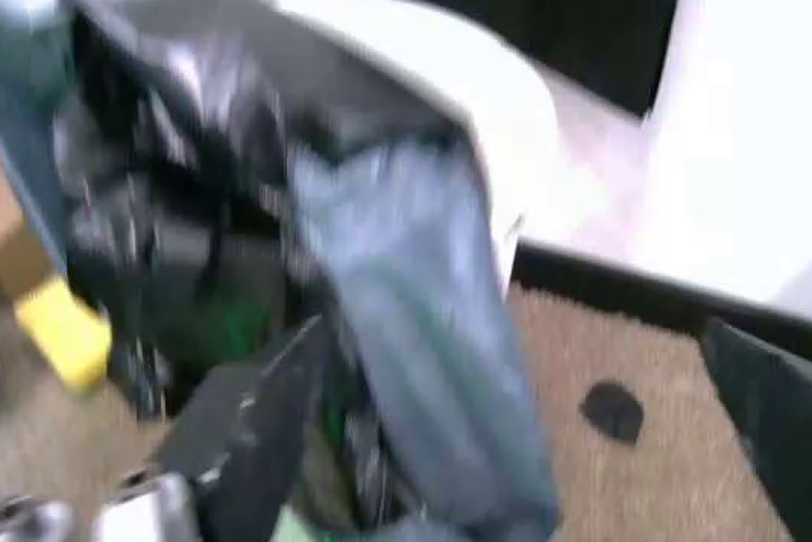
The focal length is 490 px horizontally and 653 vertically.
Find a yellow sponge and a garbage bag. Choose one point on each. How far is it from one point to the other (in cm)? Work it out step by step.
Yellow sponge: at (64, 328), depth: about 50.0 cm
Garbage bag: at (243, 116), depth: about 17.7 cm
Offset in the image plane: about 33.0 cm
Depth offset = 50.0 - 17.7 = 32.3 cm
Total distance = sqrt(offset in the image plane^2 + depth offset^2) = sqrt(33.0^2 + 32.3^2) = 46.2 cm
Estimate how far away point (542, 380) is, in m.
0.53
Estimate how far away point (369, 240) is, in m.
0.16
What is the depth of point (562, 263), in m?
0.58
